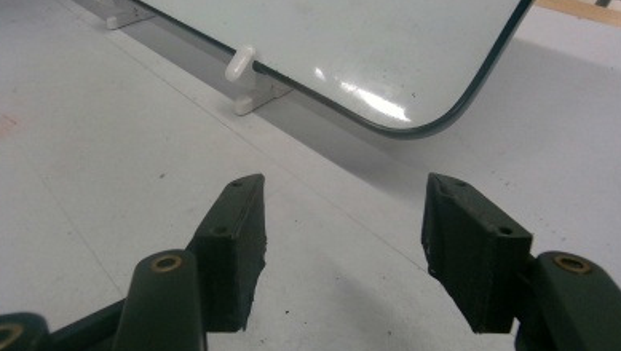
A string stretched from the surface at 450,240 to the surface at 122,104 would measure 9 inches.
The surface at 35,43 lies at a distance from the surface at 286,174 of about 10 inches.
Looking at the surface at 35,43 and the surface at 122,104, the camera sits closer to the surface at 122,104.
Seen from the camera, the surface at 286,174 lies at a depth of 7 inches.
